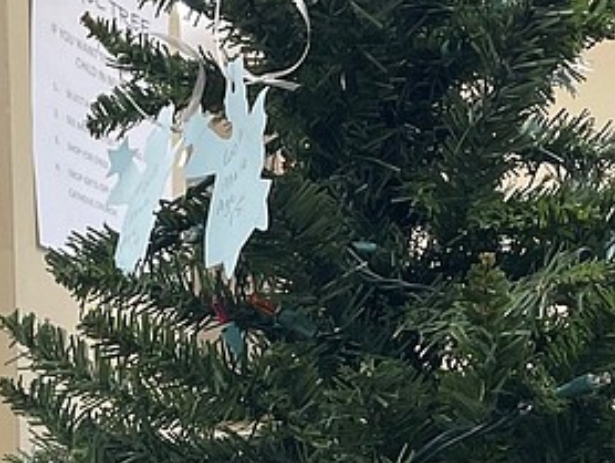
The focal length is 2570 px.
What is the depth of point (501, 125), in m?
1.459
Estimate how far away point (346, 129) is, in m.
1.488
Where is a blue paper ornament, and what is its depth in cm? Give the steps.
Position in the image: (231, 169)
Edges: (228, 278), (235, 58)
Size in the image = sqrt((235 - 228)^2 + (278 - 58)^2) = 220 px
True size ≈ 12.2 cm
Distance from the camera = focal length * true size / size in the image = 2570 * 12.2 / 220 = 142.5 cm
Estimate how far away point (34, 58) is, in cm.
223.9
